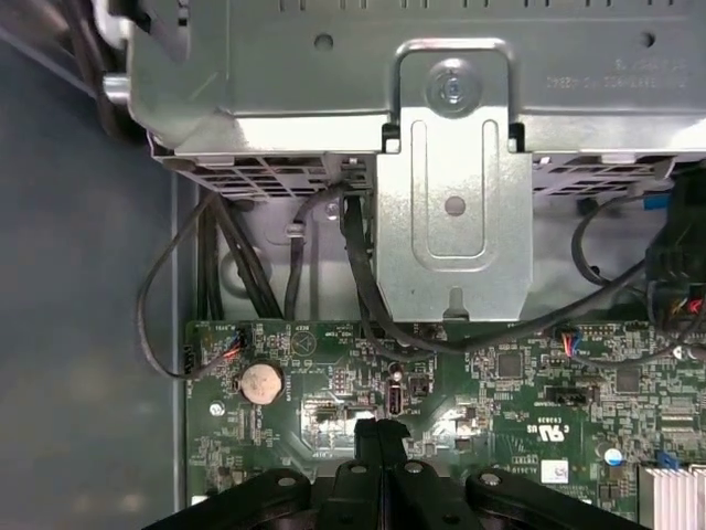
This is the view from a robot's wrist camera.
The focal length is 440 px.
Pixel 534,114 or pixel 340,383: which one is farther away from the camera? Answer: pixel 340,383
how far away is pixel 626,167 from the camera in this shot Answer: 161 mm
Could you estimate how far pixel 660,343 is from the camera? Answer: 214 mm
